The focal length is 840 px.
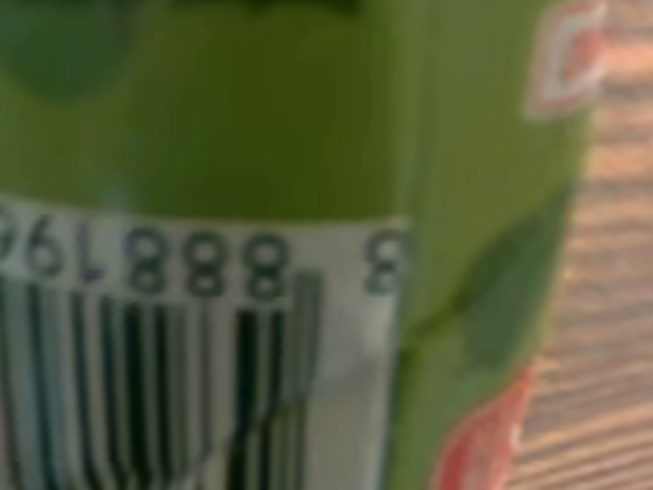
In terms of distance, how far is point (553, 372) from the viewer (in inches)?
6.95

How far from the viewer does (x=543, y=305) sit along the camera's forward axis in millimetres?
168

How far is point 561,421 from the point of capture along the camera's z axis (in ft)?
0.59

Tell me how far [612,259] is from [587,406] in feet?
0.11

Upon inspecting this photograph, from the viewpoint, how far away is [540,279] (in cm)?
16.5

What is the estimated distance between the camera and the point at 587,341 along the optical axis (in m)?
0.18

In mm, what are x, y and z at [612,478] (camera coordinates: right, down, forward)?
(62, 52, 192)

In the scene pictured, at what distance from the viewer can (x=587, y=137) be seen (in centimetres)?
16.2

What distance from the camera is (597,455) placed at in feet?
0.62

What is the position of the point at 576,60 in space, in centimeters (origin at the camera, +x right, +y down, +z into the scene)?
(4.4, -3.3, 15.6)

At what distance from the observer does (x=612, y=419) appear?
187 mm

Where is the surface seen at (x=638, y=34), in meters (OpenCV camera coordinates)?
(0.056, -0.038, 0.161)

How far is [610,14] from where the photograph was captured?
15.7 centimetres
